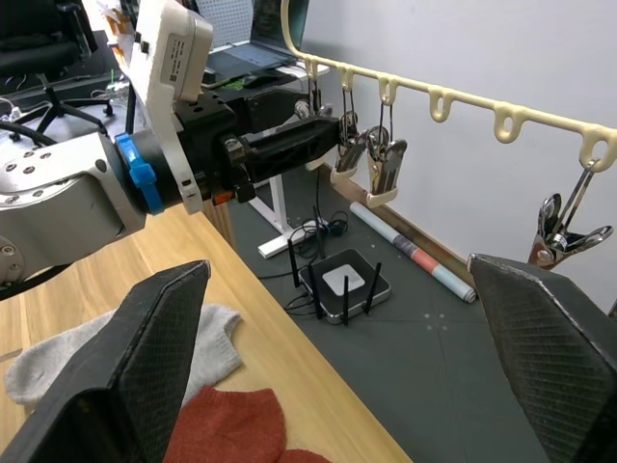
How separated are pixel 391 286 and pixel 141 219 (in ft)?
3.475

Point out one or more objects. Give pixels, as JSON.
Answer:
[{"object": "small router", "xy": [344, 280]}]

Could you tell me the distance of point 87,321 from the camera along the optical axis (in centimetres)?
42.4

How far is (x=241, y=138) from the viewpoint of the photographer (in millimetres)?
227

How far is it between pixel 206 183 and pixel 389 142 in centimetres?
11.1

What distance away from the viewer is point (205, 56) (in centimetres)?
19.3

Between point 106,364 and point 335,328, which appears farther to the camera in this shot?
point 335,328

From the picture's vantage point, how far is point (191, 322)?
0.090 m

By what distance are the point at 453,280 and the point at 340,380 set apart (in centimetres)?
91.9

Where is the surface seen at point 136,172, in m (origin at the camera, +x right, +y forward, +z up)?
(-0.096, 0.206, 0.030)

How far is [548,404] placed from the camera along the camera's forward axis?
72 mm

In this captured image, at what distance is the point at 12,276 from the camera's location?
0.645 ft

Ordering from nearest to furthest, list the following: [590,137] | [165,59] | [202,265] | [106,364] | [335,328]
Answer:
[106,364], [202,265], [590,137], [165,59], [335,328]

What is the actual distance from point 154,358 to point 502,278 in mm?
79

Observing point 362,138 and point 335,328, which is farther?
point 335,328

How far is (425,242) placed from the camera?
1.278 meters

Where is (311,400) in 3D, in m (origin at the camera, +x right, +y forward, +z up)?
(0.002, 0.325, -0.151)

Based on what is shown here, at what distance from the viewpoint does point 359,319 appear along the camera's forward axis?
111.3 centimetres
